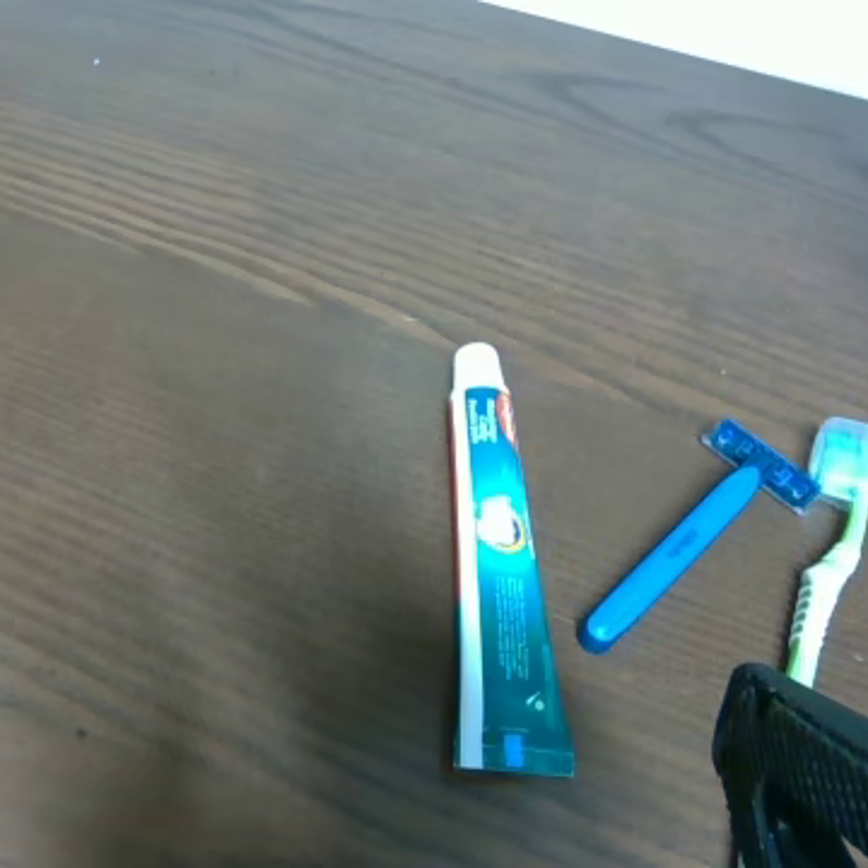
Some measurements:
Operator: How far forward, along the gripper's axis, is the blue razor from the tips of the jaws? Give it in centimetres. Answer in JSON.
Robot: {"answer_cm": 17}
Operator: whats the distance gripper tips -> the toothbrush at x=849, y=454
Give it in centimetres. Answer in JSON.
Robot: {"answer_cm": 27}
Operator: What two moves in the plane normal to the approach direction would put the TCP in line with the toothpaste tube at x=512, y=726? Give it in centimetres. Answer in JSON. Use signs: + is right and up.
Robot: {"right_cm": 5, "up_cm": -9}
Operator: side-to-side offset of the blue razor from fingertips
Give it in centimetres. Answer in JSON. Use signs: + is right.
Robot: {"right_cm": 16}
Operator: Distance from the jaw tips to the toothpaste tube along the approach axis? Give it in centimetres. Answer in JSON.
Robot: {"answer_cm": 8}
